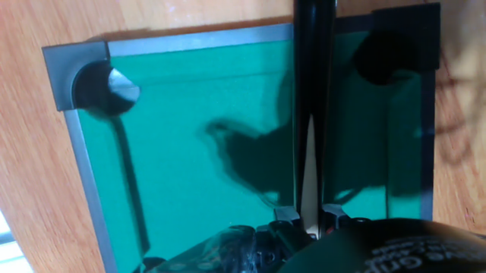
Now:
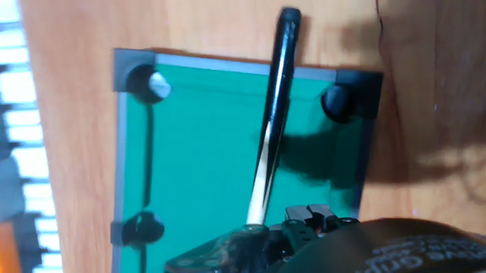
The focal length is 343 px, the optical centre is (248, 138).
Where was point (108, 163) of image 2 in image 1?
[83, 198]
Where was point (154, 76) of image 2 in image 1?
[113, 75]
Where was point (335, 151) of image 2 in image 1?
[384, 125]
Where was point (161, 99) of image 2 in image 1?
[130, 105]
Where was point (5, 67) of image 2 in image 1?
out of view
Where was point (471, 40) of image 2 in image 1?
out of view
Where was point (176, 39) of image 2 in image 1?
[130, 15]
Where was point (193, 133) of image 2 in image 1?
[185, 142]
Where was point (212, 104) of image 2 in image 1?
[203, 97]
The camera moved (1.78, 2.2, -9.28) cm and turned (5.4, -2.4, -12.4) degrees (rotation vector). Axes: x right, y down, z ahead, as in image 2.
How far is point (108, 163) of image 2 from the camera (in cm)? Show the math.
In image 1: (83, 198)
Lens distortion: small
Corrected for the turn = (83, 198) rotated by (-5.4, 2.4, 12.4) degrees = (85, 195)
Disparity in y = 195 − 163 = 32 px
Pixels from centre = 195 − 138 = 57 px
Depth = (focal length × move down − pixels from centre × move ahead) / disparity = (343 × 2.2 − 57 × (-9.28)) / 32 = (754.6 − (-528.96)) / 32 = 1283.56 / 32 = 40.1 cm
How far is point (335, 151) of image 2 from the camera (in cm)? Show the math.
In image 1: (384, 125)
Lens distortion: small
Corrected for the turn = (384, 125) rotated by (-5.4, 2.4, 12.4) degrees = (398, 189)
Disparity in x = 398 − 335 = 63 px
Pixels from centre = 398 − 248 = 150 px
Depth = (focal length × move right − pixels from centre × move ahead) / disparity = (343 × 1.78 − 150 × (-9.28)) / 63 = (610.54 − (-1392)) / 63 = 2002.54 / 63 = 31.8 cm
